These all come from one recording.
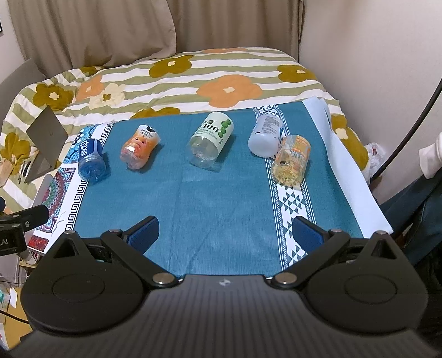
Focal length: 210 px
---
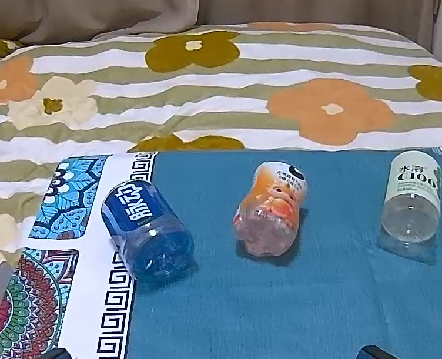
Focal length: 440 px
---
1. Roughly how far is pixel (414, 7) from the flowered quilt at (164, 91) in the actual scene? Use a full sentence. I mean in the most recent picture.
The real-world distance between pixel (414, 7) and the flowered quilt at (164, 91) is approximately 1083 millimeters.
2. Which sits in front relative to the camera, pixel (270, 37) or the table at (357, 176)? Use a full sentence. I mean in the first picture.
Depth-wise, of pixel (270, 37) and the table at (357, 176), the nearer is the table at (357, 176).
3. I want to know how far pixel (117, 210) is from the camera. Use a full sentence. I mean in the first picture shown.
As far as I can tell, pixel (117, 210) is 370 millimeters from the camera.
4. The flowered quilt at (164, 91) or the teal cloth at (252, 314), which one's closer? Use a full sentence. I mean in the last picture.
Between the flowered quilt at (164, 91) and the teal cloth at (252, 314), the nearer to the camera turns out to be the teal cloth.
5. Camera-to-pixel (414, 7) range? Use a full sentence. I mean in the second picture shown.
From the lens, pixel (414, 7) is about 1507 millimeters away.
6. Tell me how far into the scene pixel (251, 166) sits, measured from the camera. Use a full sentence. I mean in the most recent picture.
The estimated depth of pixel (251, 166) from the camera is 544 millimeters.
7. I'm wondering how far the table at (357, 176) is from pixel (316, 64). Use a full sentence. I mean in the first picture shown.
Going straight from pixel (316, 64) to the table at (357, 176) covers 1157 millimeters.
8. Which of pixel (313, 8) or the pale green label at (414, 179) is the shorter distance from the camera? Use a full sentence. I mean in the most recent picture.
For pixel (313, 8) versus the pale green label at (414, 179), closer to the camera is the pale green label at (414, 179).
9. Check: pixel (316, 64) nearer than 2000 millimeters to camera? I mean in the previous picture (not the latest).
Yep.
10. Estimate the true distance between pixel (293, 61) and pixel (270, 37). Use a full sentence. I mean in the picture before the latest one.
The segment joining pixel (293, 61) and pixel (270, 37) has a length of 393 millimeters.
